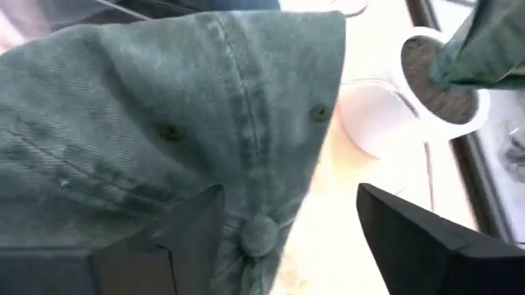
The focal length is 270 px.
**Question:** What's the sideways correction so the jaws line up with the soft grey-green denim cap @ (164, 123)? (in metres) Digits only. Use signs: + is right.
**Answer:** -0.046

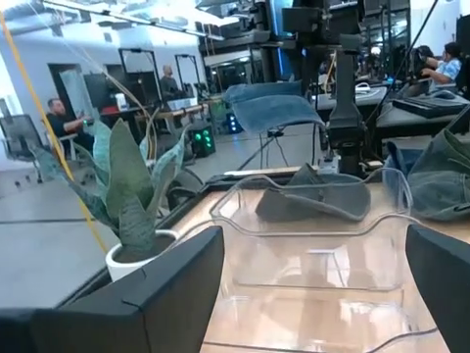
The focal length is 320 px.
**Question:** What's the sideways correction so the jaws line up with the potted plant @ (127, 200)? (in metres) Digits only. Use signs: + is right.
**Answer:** -0.184

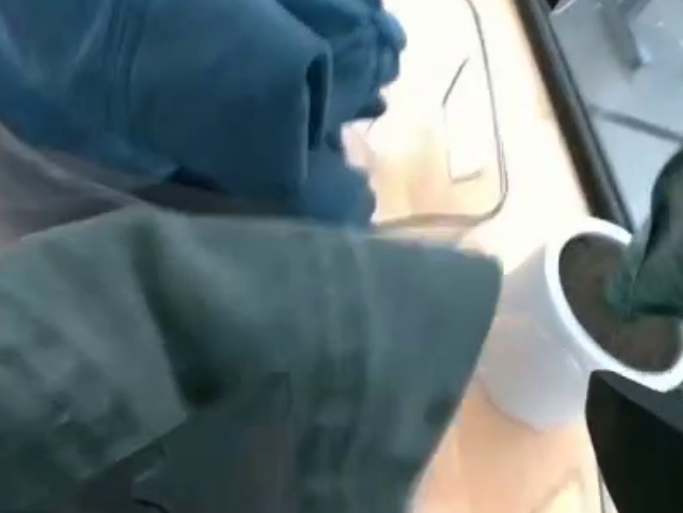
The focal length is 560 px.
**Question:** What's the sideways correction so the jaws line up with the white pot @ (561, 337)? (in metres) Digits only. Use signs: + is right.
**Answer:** 0.069

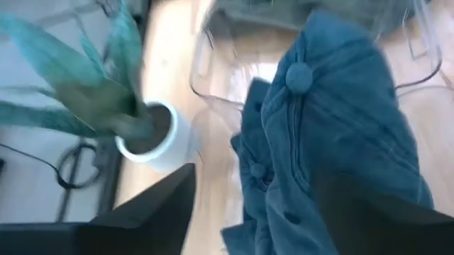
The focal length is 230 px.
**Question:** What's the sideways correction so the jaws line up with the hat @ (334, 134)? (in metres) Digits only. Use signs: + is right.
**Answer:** 0.044

